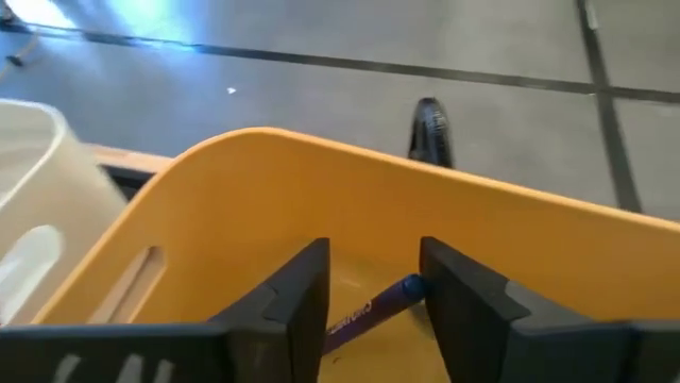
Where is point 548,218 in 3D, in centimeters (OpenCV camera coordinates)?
(6.9, 0.9, 11.8)

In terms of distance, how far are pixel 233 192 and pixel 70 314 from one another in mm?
68

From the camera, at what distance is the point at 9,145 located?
15.5cm

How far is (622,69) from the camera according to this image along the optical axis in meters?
1.231

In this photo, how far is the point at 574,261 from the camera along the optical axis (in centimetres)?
12.6

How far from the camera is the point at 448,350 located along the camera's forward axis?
0.277 feet

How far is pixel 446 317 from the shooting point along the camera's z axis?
0.084 m

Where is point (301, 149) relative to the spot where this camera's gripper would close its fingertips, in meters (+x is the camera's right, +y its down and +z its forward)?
(-0.028, -0.035, 0.024)

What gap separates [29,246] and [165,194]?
67 millimetres

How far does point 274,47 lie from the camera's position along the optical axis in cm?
147.7

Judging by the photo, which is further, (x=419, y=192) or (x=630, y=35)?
(x=630, y=35)

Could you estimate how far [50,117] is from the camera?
0.150m

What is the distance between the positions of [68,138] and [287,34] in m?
1.557

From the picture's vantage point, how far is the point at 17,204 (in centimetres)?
12.3

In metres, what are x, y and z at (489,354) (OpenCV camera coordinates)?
(0.027, 0.031, 0.065)

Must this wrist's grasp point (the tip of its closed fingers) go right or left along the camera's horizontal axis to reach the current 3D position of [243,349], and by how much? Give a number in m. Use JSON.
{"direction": "left", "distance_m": 0.022}

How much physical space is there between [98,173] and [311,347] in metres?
0.135

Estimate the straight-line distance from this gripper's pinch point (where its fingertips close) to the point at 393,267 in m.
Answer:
0.061

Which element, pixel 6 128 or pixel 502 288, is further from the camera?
pixel 6 128

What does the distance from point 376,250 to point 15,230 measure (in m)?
0.140

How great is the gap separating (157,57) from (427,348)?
1.704 metres

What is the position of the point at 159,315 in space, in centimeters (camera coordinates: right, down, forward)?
(-7.2, 4.8, 13.2)

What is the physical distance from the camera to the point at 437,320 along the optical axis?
0.091 metres

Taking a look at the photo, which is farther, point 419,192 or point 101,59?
point 101,59

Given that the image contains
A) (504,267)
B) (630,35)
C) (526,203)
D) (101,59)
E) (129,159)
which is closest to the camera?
(526,203)

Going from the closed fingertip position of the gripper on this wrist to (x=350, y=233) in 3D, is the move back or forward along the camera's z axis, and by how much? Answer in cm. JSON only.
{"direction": "forward", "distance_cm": 5.1}

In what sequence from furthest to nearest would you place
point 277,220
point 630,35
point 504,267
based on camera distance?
1. point 630,35
2. point 277,220
3. point 504,267
